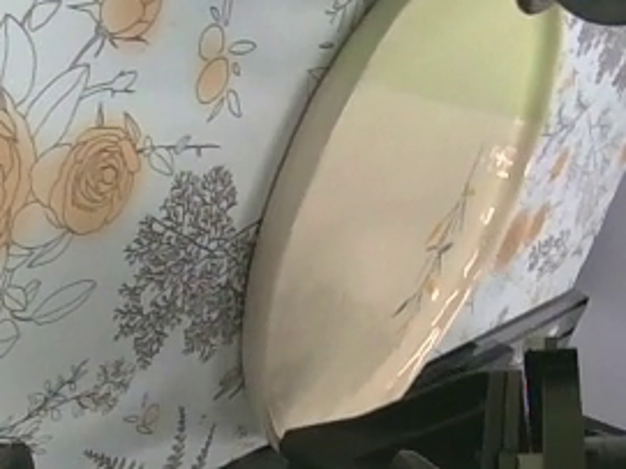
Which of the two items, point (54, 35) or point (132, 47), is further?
point (132, 47)

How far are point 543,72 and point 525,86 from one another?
0.037ft

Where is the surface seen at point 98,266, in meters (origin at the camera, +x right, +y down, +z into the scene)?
(-0.053, 0.008, 0.219)

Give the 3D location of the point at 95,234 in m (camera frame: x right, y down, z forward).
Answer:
(-0.052, 0.000, 0.214)

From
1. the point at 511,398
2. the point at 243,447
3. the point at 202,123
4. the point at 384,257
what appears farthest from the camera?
the point at 384,257

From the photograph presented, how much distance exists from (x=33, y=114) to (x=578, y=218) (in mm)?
535

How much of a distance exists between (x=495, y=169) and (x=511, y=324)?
0.688ft

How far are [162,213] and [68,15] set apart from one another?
66 millimetres

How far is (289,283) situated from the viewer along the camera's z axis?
12.15 inches

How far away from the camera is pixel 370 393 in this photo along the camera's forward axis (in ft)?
1.364

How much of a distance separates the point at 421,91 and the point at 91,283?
0.549 ft

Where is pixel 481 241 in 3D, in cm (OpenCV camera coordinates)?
(8.5, 0.5, 47.8)

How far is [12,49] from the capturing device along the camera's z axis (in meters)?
0.172

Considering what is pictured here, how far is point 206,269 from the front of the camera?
263 millimetres

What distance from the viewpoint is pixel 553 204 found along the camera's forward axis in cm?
57.9

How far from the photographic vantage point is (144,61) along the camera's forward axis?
206mm

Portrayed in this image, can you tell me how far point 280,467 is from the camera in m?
0.377

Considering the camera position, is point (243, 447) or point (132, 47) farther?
point (243, 447)

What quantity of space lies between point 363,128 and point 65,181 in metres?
0.139

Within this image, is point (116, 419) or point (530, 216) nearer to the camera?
point (116, 419)

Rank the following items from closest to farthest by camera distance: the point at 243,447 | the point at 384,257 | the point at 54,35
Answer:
1. the point at 54,35
2. the point at 243,447
3. the point at 384,257

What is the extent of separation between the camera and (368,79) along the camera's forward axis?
30.2 cm

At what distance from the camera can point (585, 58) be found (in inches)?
19.89
